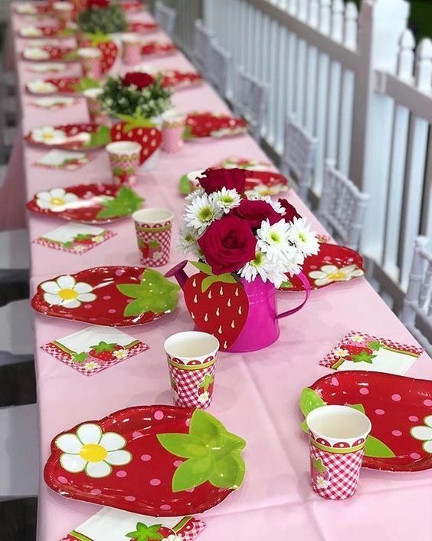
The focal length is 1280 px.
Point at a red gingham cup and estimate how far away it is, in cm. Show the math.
Pixel: (336, 450)
Endpoints: (333, 499), (339, 406)
Size in the image = √((339 - 333)² + (499 - 406)²) = 93 px
Physical size ≈ 11.4 cm
Distance = focal length · physical size / size in the image = 1280 · 11.4 / 93 = 156.9 cm
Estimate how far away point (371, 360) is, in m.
1.856
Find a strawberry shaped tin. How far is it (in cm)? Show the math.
Pixel: (148, 461)
Endpoints: (47, 463), (243, 461)
Size in the image = √((243 - 47)² + (463 - 461)²) = 196 px
Physical size ≈ 25.1 cm
Distance = focal length · physical size / size in the image = 1280 · 25.1 / 196 = 163.9 cm
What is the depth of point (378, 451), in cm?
166.2
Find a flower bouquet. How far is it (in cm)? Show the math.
Pixel: (240, 258)
Endpoints: (235, 168), (243, 351)
Size in the image = √((243 - 235)² + (351 - 168)²) = 183 px
Physical size ≈ 25.8 cm
Distance = focal length · physical size / size in the image = 1280 · 25.8 / 183 = 180.5 cm
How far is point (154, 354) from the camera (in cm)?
189.9
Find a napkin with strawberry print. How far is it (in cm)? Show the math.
Pixel: (95, 348)
Endpoints: (44, 350), (147, 345)
Size in the image = √((147 - 44)² + (350 - 345)²) = 103 px
Physical size ≈ 15.4 cm
Distance = focal length · physical size / size in the image = 1280 · 15.4 / 103 = 191.4 cm
